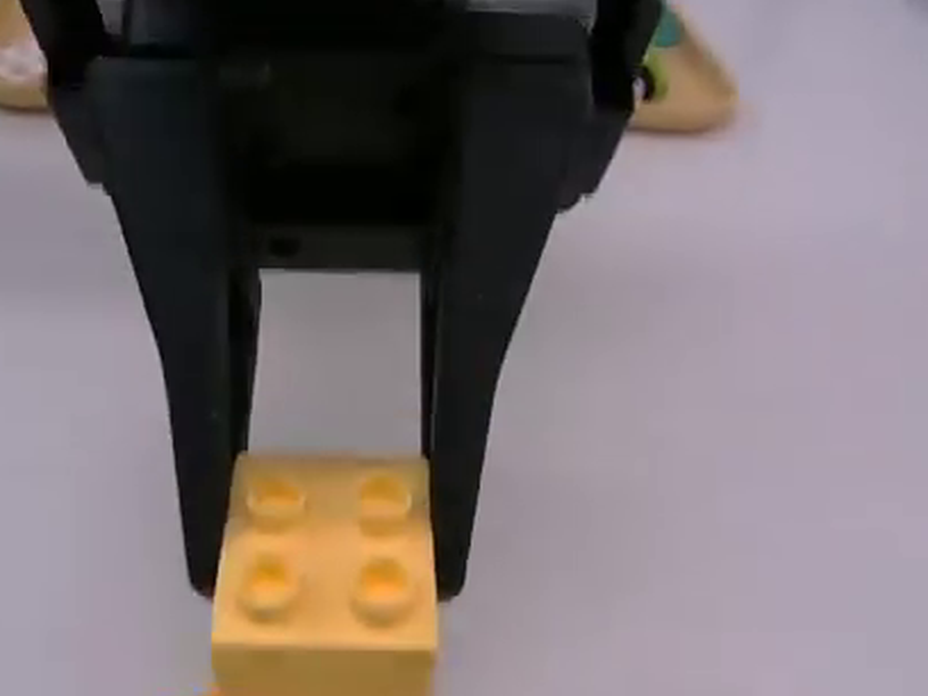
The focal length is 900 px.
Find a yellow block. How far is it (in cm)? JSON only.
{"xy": [324, 622], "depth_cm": 12.8}
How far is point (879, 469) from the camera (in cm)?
28.1
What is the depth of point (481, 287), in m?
0.134
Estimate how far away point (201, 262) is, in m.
0.132
